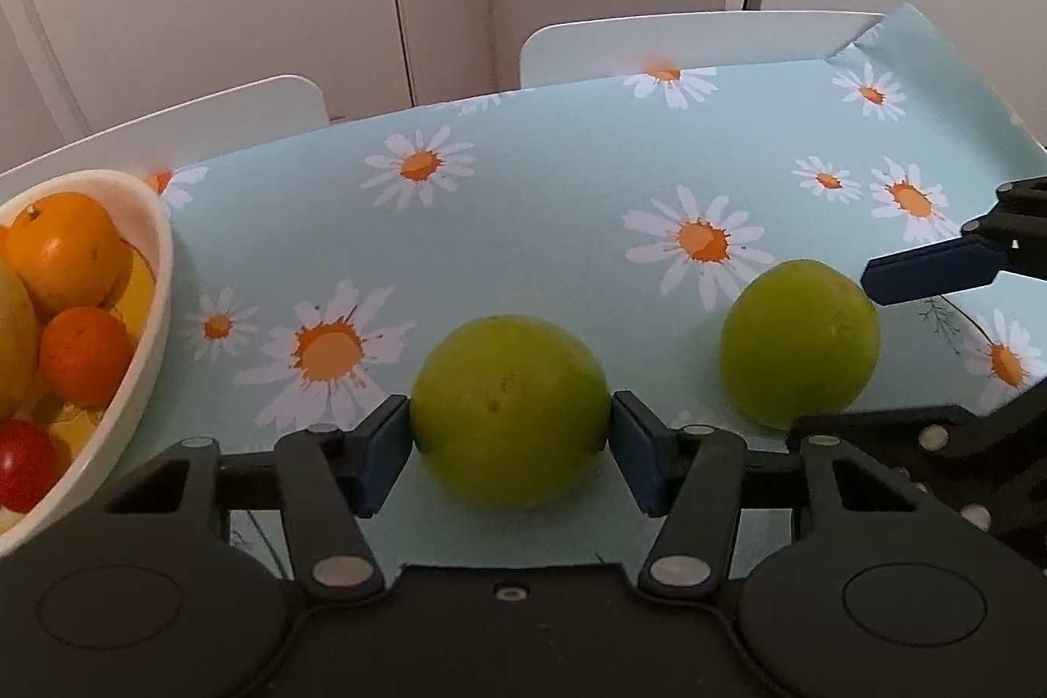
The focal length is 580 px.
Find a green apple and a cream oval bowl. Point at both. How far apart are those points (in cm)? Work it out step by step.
Green apple: pixel (508, 397), depth ≈ 12.6 cm
Cream oval bowl: pixel (129, 200), depth ≈ 21.4 cm
Gap across the image ≈ 18.2 cm
Depth gap = 21.4 - 12.6 = 8.8 cm
Straight-line distance = √(gap across the image² + depth gap²) = √(18.2² + 8.8²) = 20.2 cm
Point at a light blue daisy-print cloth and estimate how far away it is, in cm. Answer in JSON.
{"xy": [615, 211], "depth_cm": 24.2}
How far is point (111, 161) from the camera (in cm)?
24.9
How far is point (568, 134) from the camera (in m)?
0.274
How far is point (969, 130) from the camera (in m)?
0.265
